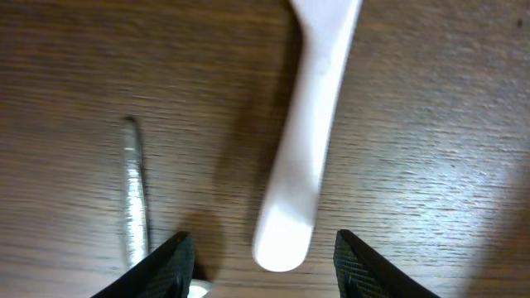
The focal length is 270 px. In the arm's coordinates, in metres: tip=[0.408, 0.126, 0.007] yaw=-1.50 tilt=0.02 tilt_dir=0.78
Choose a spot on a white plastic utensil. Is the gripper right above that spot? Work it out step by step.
White plastic utensil: pixel (326, 16)
Where the gripper would land: (264, 215)
Gap right in the picture ≈ 0.017 m
Gap up in the picture ≈ 0.073 m
Picture right, in the arm's axes = (cos(yaw), sin(yaw)) = (cos(-1.50), sin(-1.50)) = (0.071, -0.997)
Picture up, in the arm's axes = (-sin(yaw), cos(yaw)) = (0.997, 0.071)
Move = gap right × picture right + gap up × picture up = 0.017 × (0.071, -0.997) + 0.073 × (0.997, 0.071) = (0.074, -0.012) m
Goal = tip + move = (0.408, 0.126) + (0.074, -0.012) = (0.482, 0.114) m
Length of the move = √(0.074² + (-0.012)²) = 0.075 m
Lined up (within 0.02 m)? 0.075 ≥ 0.02, so no
